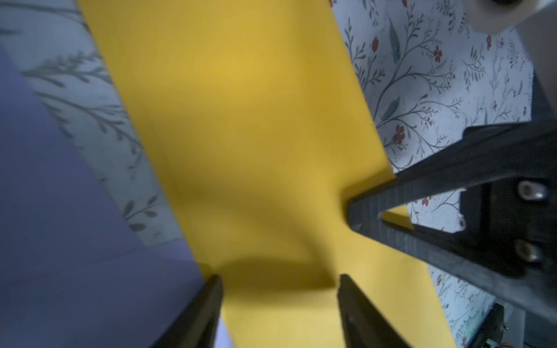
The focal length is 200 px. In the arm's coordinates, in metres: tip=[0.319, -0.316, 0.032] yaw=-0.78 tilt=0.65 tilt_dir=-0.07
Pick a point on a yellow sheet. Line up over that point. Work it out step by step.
Yellow sheet: at (236, 83)
Going straight down, the gripper lands at: (274, 279)
Error right in the picture ≈ -0.016 m
Error up in the picture ≈ 0.088 m
Picture right, in the arm's axes = (cos(yaw), sin(yaw)) = (cos(-0.78), sin(-0.78)) = (0.711, -0.703)
Picture up, in the arm's axes = (-sin(yaw), cos(yaw)) = (0.703, 0.711)
Move = error right * picture right + error up * picture up = -0.016 * (0.711, -0.703) + 0.088 * (0.703, 0.711) = (0.050, 0.074) m
Target = tip + move = (0.319, -0.316) + (0.050, 0.074) = (0.369, -0.242) m
Length of the move = sqrt(0.050^2 + 0.074^2) = 0.089 m
Already lined up (within 0.02 m)? 0.089 >= 0.02, so no
